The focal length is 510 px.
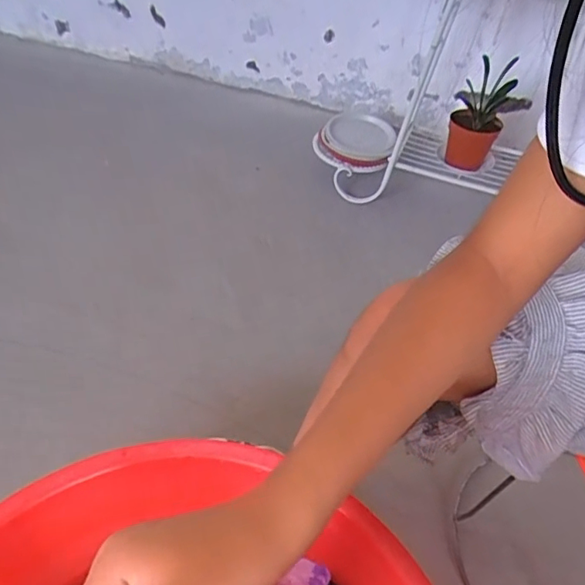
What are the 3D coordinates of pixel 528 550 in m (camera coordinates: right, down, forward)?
(0.332, 0.363, 0.716)

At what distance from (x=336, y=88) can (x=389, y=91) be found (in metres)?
0.148

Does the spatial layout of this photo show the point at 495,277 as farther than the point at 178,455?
No

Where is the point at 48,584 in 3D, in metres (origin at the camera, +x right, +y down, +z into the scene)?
(-0.291, 0.348, 0.606)

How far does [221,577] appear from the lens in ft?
0.677

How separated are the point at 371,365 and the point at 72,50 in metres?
2.350

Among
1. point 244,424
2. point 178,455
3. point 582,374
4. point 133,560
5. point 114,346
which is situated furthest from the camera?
point 114,346

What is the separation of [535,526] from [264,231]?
0.747 meters

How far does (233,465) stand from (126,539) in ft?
1.332

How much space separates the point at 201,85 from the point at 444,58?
75.2 centimetres

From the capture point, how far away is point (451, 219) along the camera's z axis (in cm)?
119.6

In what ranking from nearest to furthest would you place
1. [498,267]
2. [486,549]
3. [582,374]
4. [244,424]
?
[498,267] → [582,374] → [486,549] → [244,424]

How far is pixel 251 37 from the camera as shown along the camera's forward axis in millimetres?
1427

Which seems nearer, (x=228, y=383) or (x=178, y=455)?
(x=178, y=455)

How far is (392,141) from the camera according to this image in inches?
50.44

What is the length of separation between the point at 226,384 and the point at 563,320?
59.9 centimetres

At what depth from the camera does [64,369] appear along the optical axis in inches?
35.34

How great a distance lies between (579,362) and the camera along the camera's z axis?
40.1cm

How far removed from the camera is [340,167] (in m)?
1.190

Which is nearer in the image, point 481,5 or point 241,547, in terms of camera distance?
point 241,547

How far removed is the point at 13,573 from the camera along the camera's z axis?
0.566m

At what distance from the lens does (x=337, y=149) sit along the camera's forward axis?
48.17 inches

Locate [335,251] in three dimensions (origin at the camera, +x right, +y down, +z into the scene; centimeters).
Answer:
(9.5, -9.1, 112.5)
